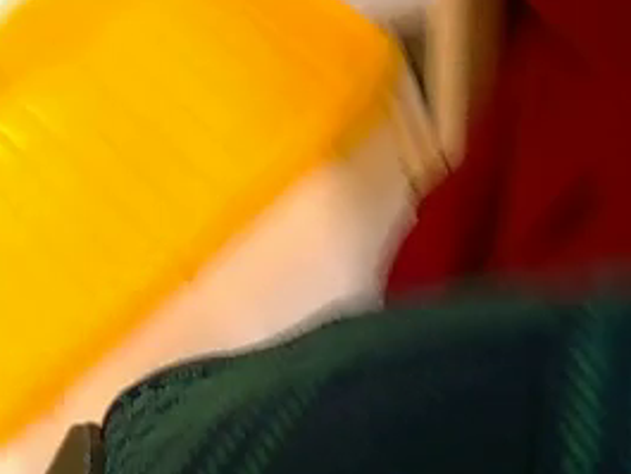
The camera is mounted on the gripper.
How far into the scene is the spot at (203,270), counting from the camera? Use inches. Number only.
23.8
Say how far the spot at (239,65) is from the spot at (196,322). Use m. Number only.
0.192
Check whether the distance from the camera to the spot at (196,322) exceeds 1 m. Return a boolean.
False
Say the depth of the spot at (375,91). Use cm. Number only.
58.1
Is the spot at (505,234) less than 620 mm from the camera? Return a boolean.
True
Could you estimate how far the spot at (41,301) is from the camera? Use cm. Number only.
61.0
